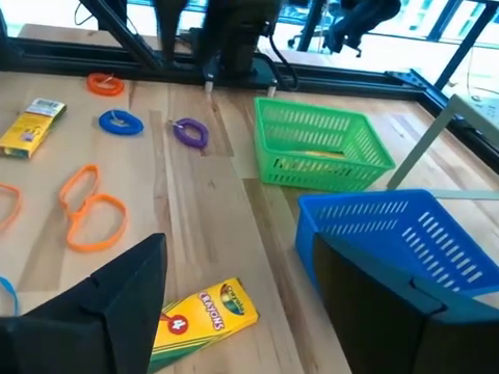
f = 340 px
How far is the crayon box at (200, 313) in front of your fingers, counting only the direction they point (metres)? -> 0.110
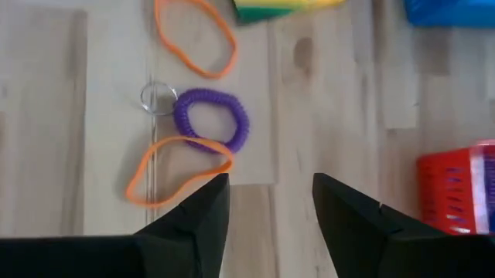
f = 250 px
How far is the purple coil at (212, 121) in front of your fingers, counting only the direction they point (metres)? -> 0.077
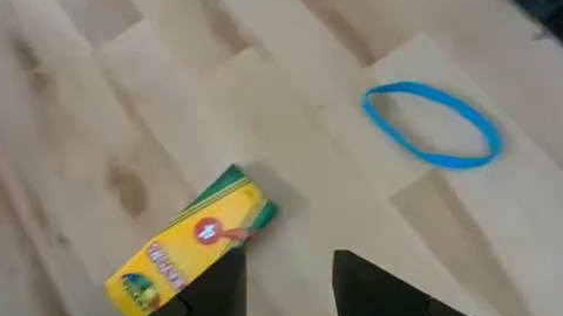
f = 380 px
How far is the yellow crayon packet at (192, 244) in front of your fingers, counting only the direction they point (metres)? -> 0.084
